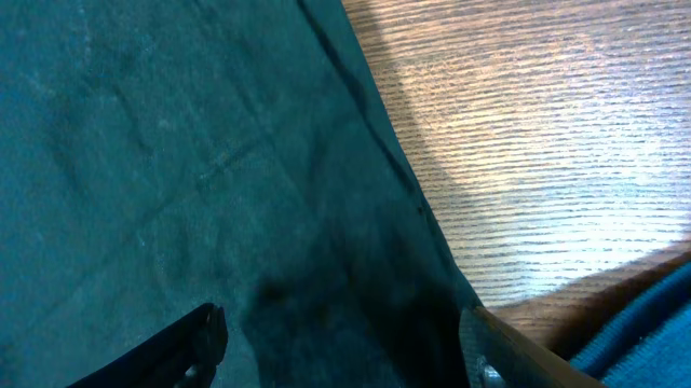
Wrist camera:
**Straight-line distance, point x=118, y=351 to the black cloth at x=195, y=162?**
0.099 meters

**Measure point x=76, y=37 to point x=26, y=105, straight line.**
0.036 meters

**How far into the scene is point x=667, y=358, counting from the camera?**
0.104 meters

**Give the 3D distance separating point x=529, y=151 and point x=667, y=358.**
0.073 meters

